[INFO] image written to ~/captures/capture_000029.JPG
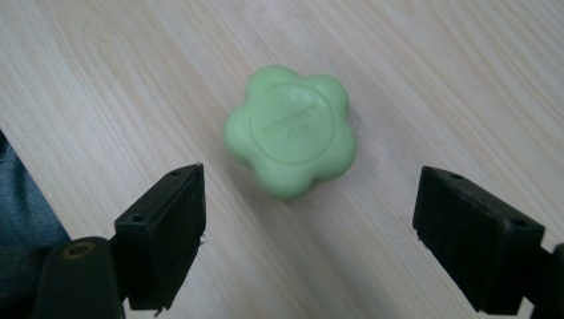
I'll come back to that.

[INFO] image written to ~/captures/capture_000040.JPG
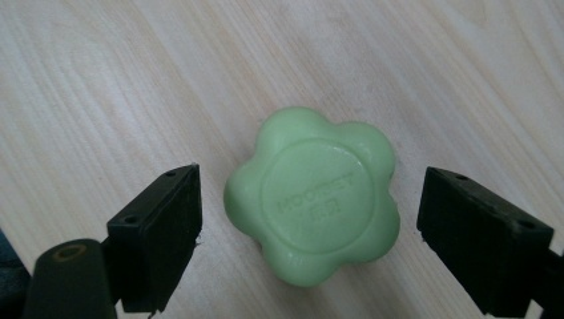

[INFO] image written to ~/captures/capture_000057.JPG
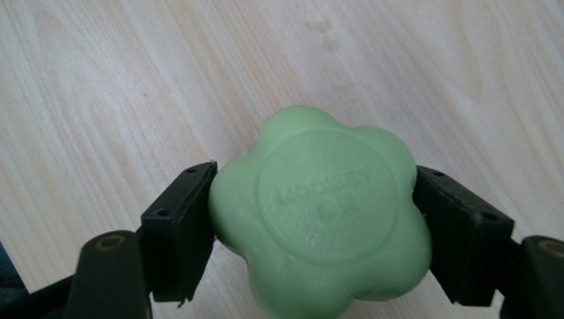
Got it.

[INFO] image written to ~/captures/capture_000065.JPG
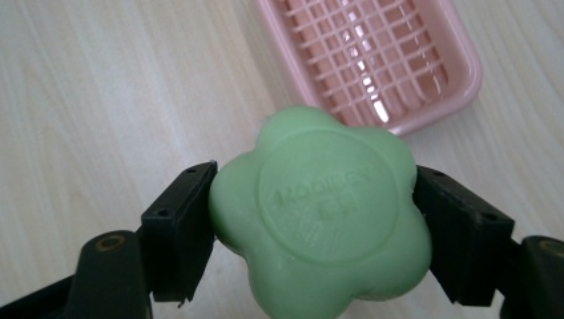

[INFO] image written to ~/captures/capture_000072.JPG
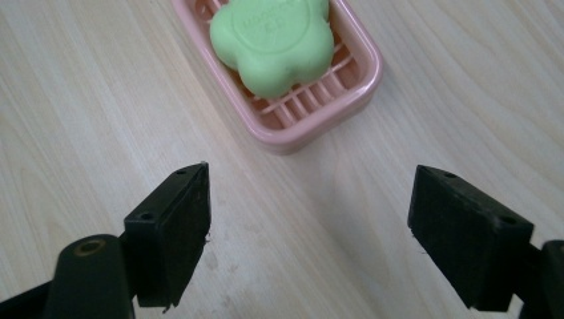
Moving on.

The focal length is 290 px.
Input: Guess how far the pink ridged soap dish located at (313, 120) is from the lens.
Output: Approximately 0.154 meters.
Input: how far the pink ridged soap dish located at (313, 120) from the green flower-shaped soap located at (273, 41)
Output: Approximately 0.044 meters.
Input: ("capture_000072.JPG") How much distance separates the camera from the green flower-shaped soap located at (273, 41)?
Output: Approximately 0.140 meters.
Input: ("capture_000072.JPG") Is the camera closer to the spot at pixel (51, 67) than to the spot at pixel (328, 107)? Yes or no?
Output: No.
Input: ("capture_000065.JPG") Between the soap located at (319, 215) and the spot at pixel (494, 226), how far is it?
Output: Approximately 0.038 meters.
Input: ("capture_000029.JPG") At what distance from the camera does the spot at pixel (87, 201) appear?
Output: Approximately 0.157 meters.
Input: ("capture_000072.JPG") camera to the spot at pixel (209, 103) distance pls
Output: Approximately 0.193 meters.
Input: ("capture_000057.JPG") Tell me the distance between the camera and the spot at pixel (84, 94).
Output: Approximately 0.141 meters.
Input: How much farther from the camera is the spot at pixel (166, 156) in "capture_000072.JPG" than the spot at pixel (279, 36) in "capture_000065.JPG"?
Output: 0.052 meters.
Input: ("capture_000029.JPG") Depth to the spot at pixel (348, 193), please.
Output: Approximately 0.165 meters.
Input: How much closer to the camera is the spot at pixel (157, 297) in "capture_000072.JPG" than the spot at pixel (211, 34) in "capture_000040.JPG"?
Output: 0.066 meters.
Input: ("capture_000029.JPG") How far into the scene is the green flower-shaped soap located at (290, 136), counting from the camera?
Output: Approximately 0.131 meters.
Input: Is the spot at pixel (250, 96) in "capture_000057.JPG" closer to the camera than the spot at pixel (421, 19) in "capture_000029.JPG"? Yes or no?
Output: Yes.
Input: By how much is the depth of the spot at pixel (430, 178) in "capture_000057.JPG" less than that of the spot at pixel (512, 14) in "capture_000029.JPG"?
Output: 0.103 meters.
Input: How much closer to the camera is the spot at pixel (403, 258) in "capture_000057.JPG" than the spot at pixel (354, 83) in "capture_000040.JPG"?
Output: 0.065 meters.
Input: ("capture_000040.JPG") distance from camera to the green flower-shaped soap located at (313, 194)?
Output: Approximately 0.098 meters.
